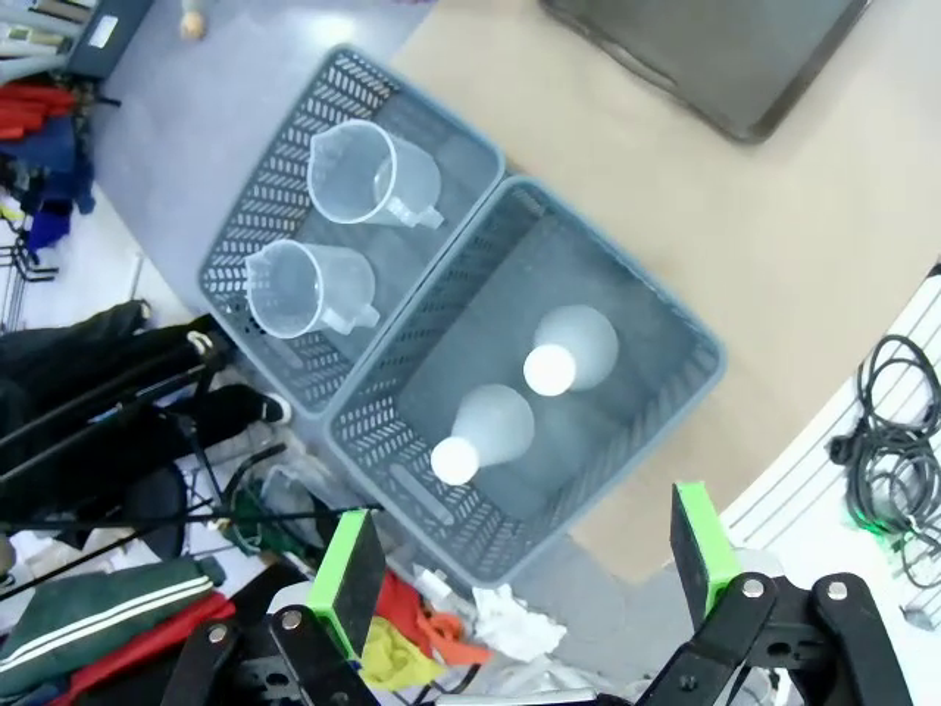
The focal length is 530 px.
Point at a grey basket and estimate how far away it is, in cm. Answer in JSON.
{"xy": [527, 258], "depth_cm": 52.8}
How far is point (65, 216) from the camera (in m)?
2.14
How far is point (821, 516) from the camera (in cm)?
57.7
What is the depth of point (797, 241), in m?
0.44
